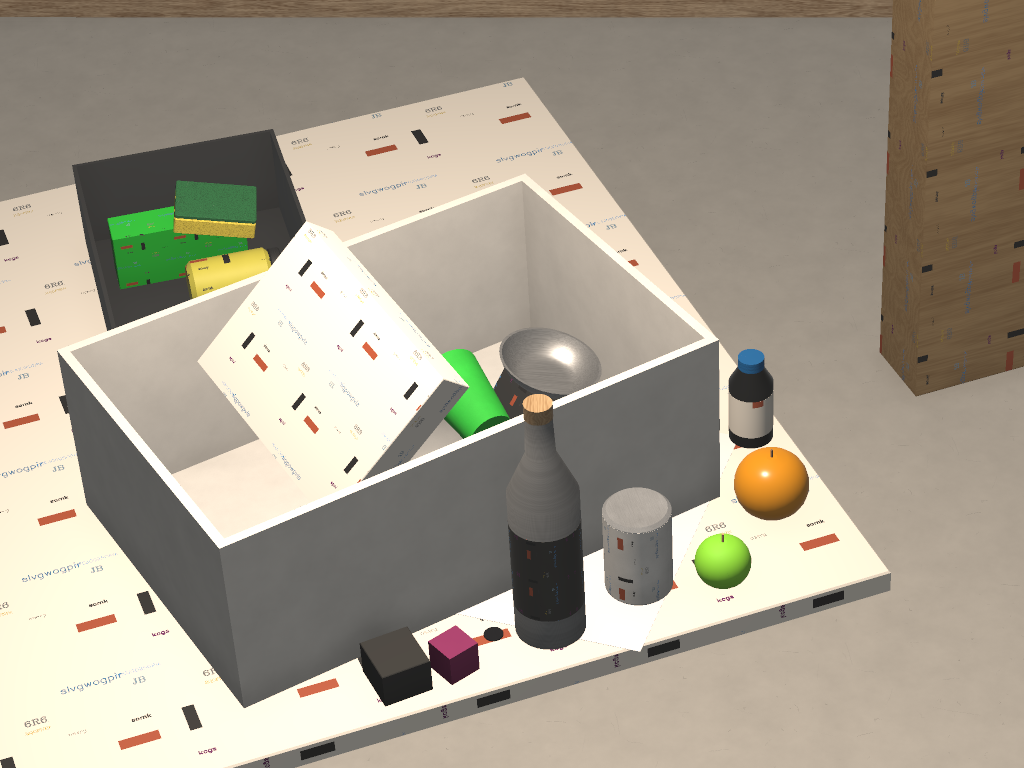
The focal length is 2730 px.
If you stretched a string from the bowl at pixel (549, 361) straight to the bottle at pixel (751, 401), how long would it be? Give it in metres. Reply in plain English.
It comes to 0.2 metres.
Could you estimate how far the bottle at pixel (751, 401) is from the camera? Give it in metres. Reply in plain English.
It's roughly 3.1 metres from the lens.
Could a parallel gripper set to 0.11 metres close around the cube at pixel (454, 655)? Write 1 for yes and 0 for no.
1
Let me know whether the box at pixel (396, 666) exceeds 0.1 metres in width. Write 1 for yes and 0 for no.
0
